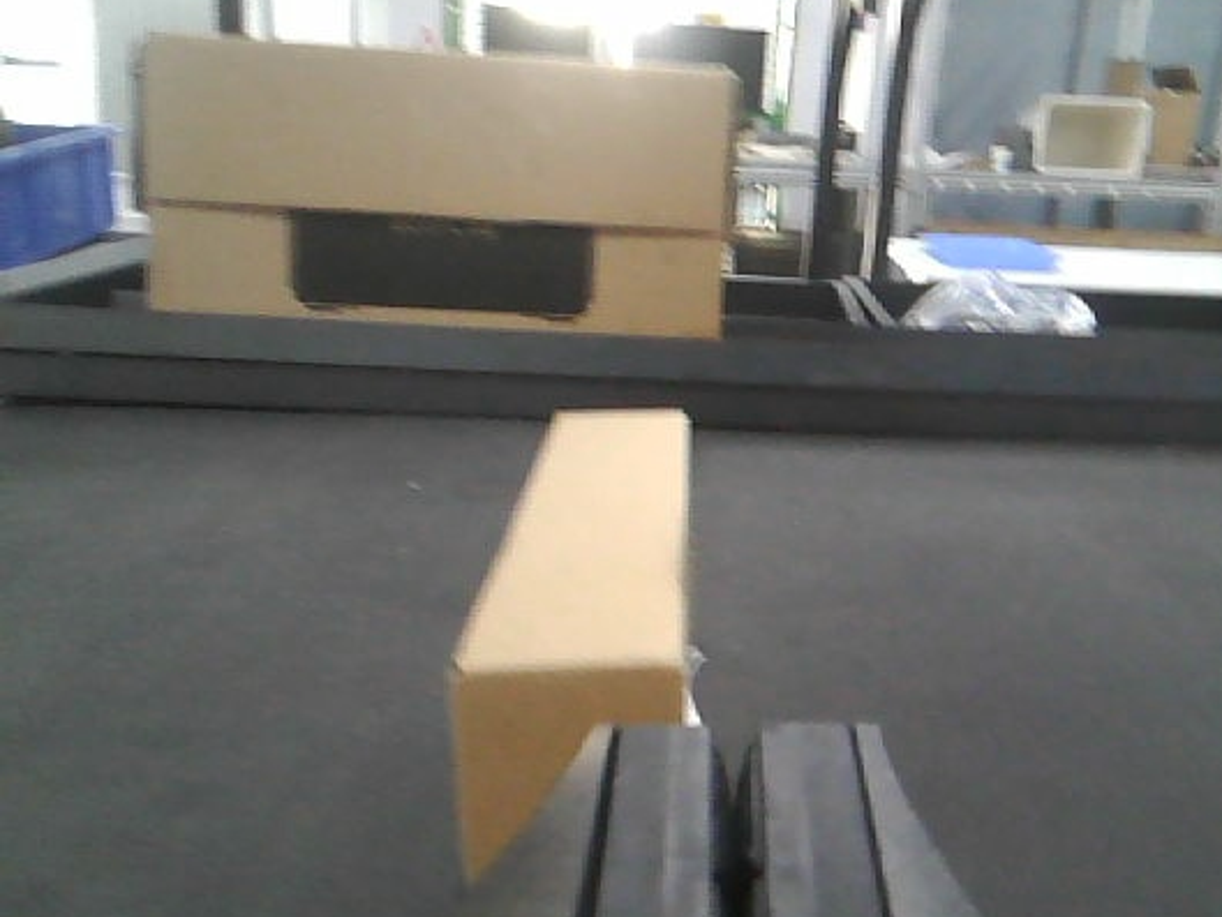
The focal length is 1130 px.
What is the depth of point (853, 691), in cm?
56.8
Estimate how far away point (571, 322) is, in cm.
97.7
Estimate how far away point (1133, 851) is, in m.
0.459
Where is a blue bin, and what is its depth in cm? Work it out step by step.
Location: (54, 167)
Edges: (57, 128), (57, 252)
Size in the image = 252 - 128 = 124 px
Real size ≈ 18.2 cm
Distance = focal length · real size / size in the image = 1130 · 18.2 / 124 = 165.9 cm
